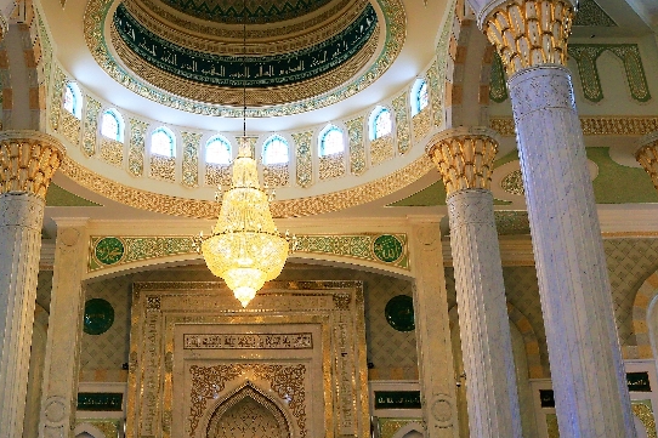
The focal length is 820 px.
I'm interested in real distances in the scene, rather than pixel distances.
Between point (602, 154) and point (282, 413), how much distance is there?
19.1 ft

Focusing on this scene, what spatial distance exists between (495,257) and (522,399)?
498cm

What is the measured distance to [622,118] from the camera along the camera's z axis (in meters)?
9.25

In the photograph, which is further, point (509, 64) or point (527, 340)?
point (527, 340)

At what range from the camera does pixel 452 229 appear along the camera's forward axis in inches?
346

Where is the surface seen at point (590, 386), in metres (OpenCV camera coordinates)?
(1.60, 1.03, 5.27)

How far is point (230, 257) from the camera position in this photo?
872cm

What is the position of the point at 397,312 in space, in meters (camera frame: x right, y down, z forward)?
(1.04, 1.43, 12.84)

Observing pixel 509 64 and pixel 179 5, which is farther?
pixel 179 5

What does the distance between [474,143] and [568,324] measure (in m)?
3.76

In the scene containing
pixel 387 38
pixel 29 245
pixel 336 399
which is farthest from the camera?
pixel 336 399

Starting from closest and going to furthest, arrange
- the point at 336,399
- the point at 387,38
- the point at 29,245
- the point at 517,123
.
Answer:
the point at 517,123, the point at 29,245, the point at 387,38, the point at 336,399

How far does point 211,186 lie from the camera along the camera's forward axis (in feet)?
37.9

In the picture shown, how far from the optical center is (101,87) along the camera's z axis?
1049 cm

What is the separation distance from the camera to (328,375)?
40.6 ft

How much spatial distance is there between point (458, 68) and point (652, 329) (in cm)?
607

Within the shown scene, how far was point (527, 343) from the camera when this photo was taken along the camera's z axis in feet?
42.0

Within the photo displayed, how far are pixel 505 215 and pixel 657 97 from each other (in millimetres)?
3584

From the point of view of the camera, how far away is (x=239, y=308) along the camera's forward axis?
12.5 m

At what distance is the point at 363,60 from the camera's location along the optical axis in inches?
429

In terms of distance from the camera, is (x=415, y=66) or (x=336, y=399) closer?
(x=415, y=66)

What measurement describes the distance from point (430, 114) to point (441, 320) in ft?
9.48

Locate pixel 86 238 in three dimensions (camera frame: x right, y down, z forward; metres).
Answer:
(-3.44, 0.28, 11.36)
